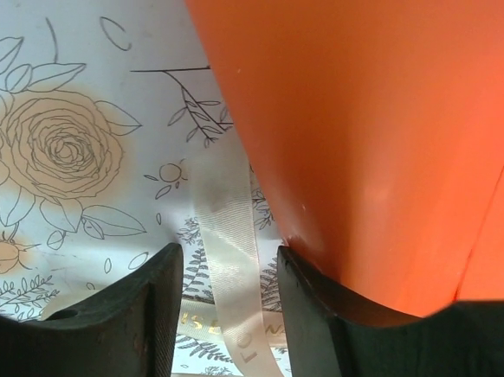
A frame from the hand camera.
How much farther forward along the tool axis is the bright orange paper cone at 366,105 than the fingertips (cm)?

2.4 cm forward.

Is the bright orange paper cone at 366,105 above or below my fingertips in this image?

Above.

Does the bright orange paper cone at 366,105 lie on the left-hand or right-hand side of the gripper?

Right!

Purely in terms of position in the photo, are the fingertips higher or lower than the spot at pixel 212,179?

Lower.

